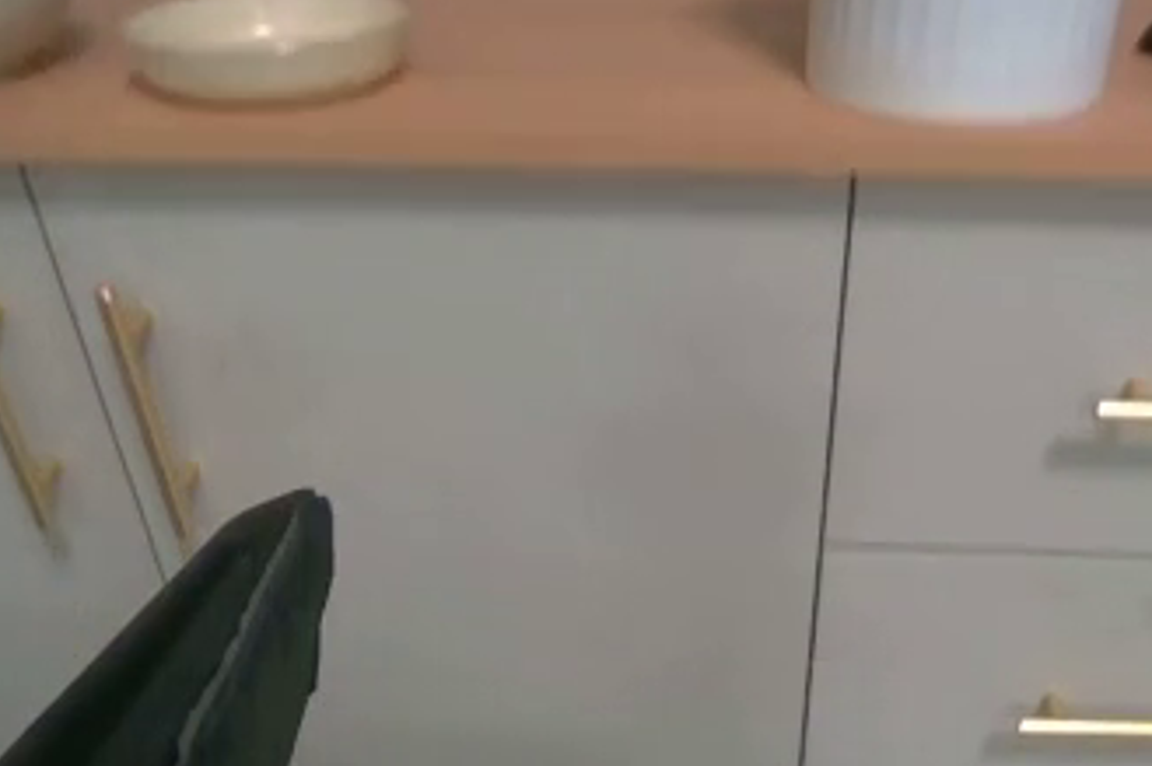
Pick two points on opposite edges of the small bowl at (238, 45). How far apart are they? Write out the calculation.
True size ≈ 11.3 cm
Opposite edges: (135, 51), (404, 36)
Size in pixels = √((404 − 135)² + (51 − 36)²) = 269 px
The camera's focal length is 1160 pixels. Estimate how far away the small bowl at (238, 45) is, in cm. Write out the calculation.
Distance from the camera = focal length × true size / size in pixels = 1160 × 11.3 / 269 = 48.7 cm
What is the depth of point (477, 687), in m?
0.69
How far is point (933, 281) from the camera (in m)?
0.52
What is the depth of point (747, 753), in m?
0.71
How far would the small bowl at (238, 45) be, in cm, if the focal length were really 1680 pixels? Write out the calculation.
Distance from the camera = focal length × true size / size in pixels = 1680 × 11.3 / 269 = 70.6 cm
